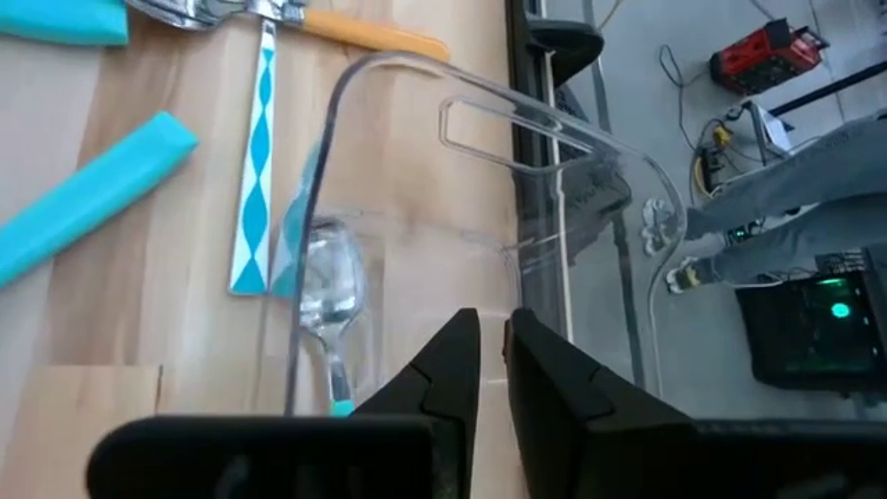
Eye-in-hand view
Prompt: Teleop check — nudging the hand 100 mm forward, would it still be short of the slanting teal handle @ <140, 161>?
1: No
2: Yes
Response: 1

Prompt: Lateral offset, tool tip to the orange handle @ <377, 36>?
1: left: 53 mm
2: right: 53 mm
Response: 1

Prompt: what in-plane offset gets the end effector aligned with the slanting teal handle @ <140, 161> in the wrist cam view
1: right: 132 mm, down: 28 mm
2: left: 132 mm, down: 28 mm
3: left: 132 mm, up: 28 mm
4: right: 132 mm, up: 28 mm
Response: 3

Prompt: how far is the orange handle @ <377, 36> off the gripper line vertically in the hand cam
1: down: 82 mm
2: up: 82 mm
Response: 2

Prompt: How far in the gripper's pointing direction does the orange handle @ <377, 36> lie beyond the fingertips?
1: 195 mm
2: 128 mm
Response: 1

